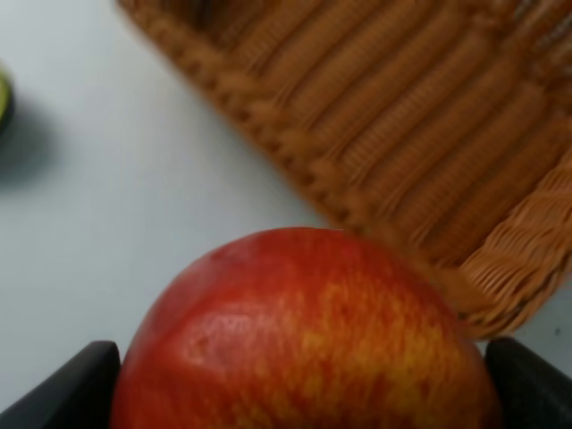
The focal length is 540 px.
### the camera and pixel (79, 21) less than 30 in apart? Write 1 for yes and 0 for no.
1

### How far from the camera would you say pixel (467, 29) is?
~13.3 in

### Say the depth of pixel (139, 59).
~13.7 in

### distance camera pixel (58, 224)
~13.1 in

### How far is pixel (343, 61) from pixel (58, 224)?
~8.0 in

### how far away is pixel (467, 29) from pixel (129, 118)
~8.6 in

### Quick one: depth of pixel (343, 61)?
~13.2 in

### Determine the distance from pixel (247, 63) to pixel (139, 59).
~2.8 in

